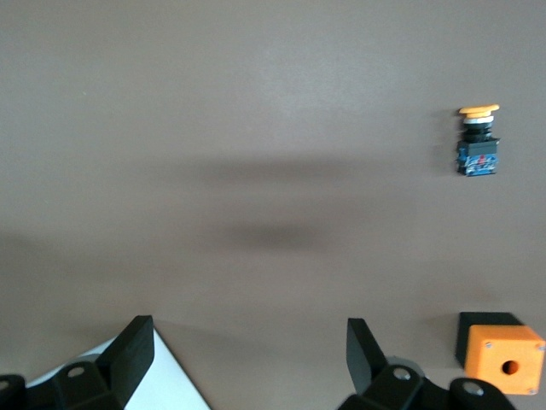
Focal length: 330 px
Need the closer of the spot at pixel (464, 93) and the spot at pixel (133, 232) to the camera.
The spot at pixel (464, 93).
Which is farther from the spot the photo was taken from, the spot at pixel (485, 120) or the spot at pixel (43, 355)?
The spot at pixel (43, 355).
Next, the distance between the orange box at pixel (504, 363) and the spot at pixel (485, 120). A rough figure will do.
308 mm.
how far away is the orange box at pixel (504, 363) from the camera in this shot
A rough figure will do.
419 mm.
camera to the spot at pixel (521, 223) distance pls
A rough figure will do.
425 mm.
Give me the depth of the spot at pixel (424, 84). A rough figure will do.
392 mm.
